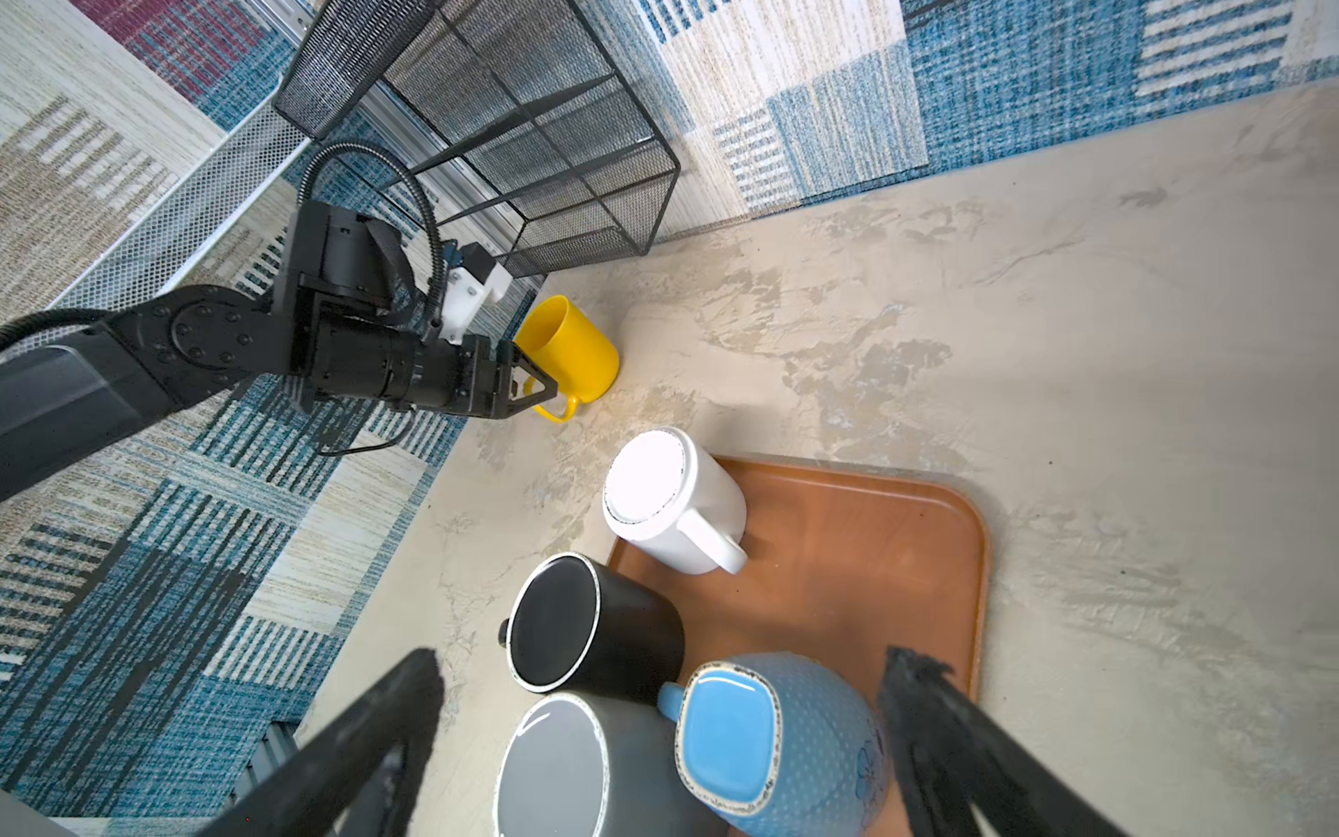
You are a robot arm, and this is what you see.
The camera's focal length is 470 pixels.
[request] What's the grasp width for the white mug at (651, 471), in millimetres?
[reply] 77 mm
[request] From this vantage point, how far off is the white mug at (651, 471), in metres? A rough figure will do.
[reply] 0.33 m
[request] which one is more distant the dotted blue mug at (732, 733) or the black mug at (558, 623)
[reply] The black mug
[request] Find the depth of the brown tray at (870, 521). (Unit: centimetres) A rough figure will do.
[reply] 31 cm
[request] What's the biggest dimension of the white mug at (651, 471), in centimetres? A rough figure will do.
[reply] 11 cm
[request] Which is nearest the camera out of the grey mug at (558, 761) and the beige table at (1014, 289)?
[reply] The grey mug
